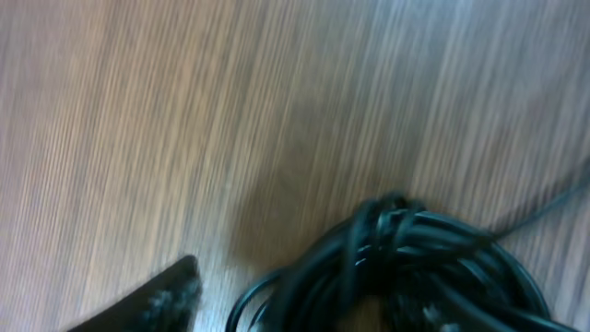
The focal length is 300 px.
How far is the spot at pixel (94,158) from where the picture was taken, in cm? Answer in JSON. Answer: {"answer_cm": 13.0}
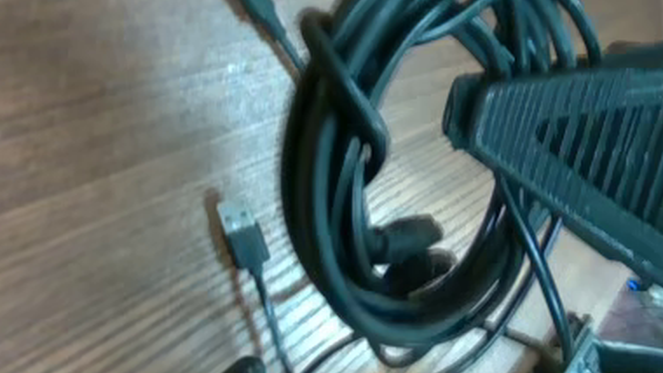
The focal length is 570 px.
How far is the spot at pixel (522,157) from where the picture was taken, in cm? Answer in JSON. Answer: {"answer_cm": 12.3}
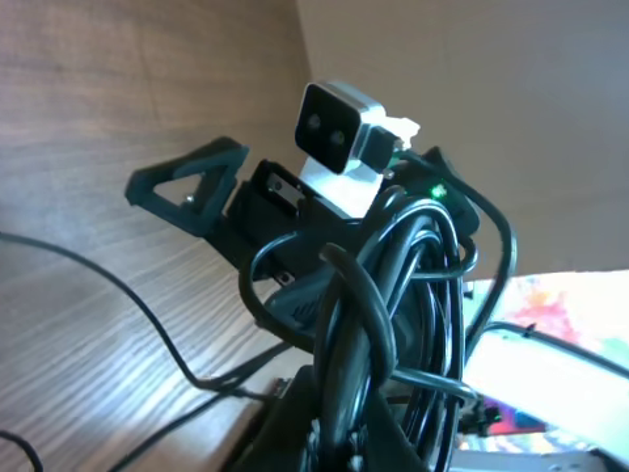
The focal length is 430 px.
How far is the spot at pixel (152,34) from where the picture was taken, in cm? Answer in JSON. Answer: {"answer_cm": 42.4}
